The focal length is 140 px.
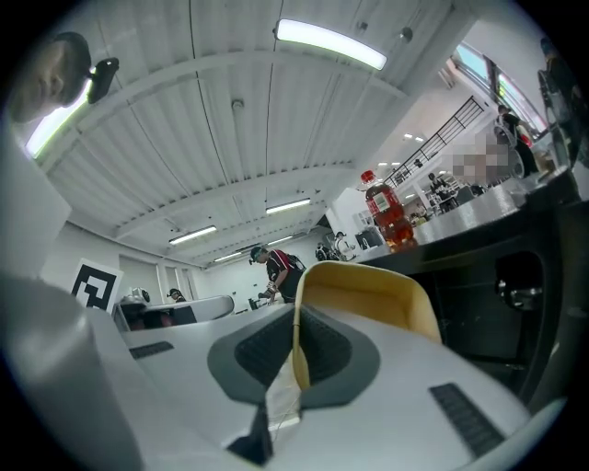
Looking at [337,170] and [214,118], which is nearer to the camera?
[214,118]

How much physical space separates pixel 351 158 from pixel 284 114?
201.1 cm

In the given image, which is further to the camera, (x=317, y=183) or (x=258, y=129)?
(x=317, y=183)

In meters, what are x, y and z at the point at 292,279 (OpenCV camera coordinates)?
(-0.055, 0.568, 1.759)

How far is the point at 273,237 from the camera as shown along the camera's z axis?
4.99 m

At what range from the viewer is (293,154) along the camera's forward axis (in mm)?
2193

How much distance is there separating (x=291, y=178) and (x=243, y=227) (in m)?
2.16

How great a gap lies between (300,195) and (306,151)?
4.887 ft

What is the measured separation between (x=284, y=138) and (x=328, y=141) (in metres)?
0.84

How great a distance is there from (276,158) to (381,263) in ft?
7.93

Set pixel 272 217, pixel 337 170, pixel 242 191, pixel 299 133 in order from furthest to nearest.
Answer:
pixel 272 217
pixel 337 170
pixel 242 191
pixel 299 133

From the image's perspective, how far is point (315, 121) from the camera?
1695 mm

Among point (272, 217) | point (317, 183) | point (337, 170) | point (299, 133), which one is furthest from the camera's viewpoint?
point (272, 217)

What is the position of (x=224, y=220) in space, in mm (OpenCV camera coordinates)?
(-1837, -388, 3286)

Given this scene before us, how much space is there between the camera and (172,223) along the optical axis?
238.4 cm

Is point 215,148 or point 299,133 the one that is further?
point 299,133

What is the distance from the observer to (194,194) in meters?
2.07

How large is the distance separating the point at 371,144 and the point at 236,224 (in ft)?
12.78

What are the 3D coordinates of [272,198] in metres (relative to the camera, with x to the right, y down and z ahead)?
(-0.571, -0.906, 3.272)

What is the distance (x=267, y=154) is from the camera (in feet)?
6.51

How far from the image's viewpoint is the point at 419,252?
0.443 ft

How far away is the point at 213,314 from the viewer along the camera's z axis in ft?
0.42

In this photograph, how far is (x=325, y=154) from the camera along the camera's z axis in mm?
2459
